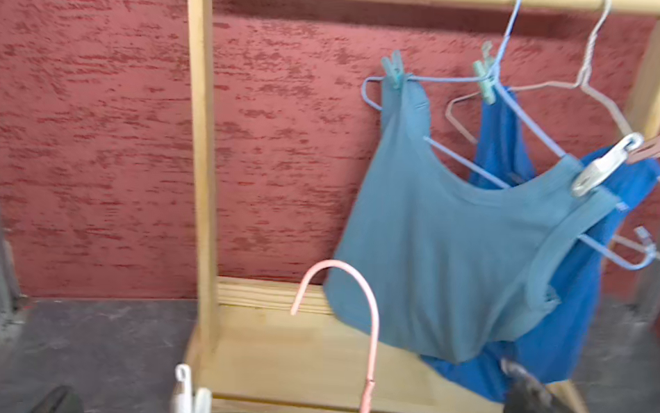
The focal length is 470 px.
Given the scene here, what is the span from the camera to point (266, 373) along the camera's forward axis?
757 millimetres

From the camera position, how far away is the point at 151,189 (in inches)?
29.89

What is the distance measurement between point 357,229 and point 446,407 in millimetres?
274

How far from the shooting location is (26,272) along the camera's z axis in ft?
2.695

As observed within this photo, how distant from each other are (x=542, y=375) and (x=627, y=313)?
0.424 meters

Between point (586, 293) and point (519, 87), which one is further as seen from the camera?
point (519, 87)

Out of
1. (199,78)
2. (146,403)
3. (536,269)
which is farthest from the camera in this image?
(146,403)

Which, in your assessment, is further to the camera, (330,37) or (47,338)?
(47,338)

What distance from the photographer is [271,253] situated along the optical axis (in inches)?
33.71

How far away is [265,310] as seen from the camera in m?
0.855

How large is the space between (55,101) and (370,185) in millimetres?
486

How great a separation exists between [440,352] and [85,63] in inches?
25.78

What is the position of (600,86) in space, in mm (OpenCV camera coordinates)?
(425, -182, 758)

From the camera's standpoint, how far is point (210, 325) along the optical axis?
71.1 cm

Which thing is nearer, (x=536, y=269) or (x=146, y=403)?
(x=536, y=269)

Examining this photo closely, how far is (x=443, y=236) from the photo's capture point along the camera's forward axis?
64.9 centimetres

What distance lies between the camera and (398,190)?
683 mm

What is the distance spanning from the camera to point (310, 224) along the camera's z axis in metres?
0.830

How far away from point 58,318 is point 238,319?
306mm

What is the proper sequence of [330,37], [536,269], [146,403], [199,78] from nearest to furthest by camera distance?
1. [199,78]
2. [536,269]
3. [330,37]
4. [146,403]

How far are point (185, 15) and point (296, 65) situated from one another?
0.559 ft

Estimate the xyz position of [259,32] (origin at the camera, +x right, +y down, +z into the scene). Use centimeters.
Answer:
(-10.2, -23.4, 63.9)

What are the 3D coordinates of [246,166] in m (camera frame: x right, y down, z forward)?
(-0.138, -0.063, 0.755)
